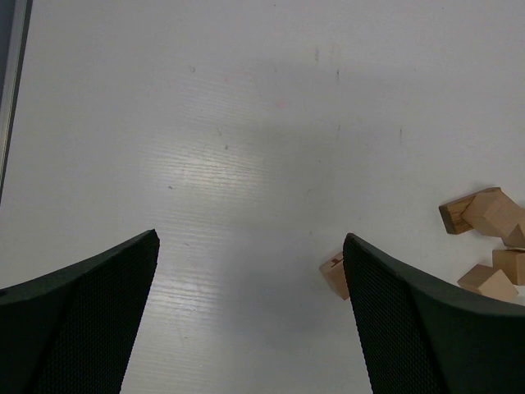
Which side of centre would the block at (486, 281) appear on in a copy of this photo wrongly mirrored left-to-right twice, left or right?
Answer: right
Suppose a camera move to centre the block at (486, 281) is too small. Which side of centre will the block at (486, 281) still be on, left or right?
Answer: right
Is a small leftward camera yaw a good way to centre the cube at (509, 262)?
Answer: no
